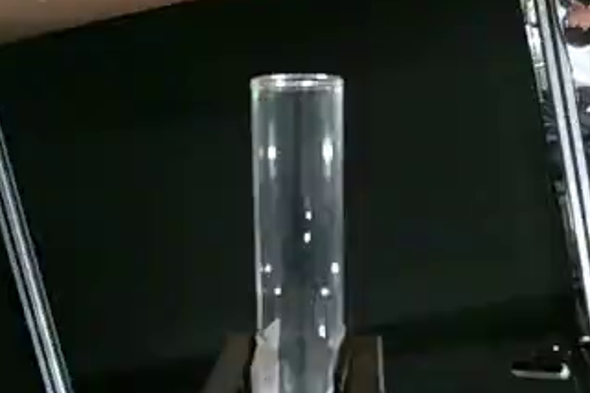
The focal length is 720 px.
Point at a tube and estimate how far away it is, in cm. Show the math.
Position in the image: (296, 111)
Opposite edges: (258, 323), (344, 323)
Size in pixels = 344 - 258 = 86 px
Actual size ≈ 1.7 cm
Depth = focal length · actual size / size in pixels = 720 · 1.7 / 86 = 14.2 cm
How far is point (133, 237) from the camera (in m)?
1.48
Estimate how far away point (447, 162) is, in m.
1.42
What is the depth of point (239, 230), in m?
1.47
